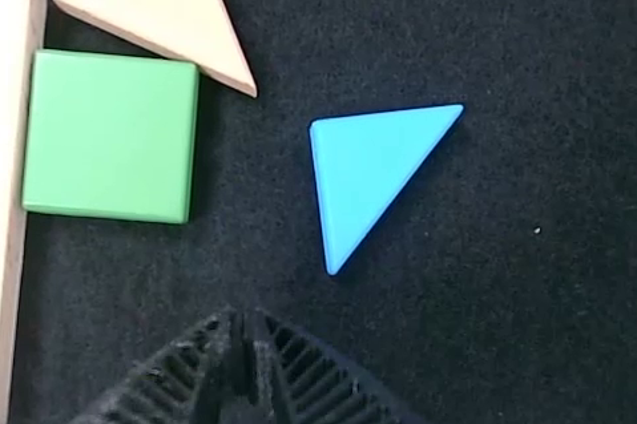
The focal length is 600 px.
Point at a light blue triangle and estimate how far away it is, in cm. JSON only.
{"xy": [374, 169], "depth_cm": 13.5}
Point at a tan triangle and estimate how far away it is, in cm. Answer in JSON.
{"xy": [169, 9], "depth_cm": 13.7}
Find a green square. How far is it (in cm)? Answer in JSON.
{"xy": [111, 136], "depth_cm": 13.5}
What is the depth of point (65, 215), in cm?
14.0
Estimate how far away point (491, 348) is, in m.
0.143
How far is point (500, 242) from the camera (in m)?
0.143
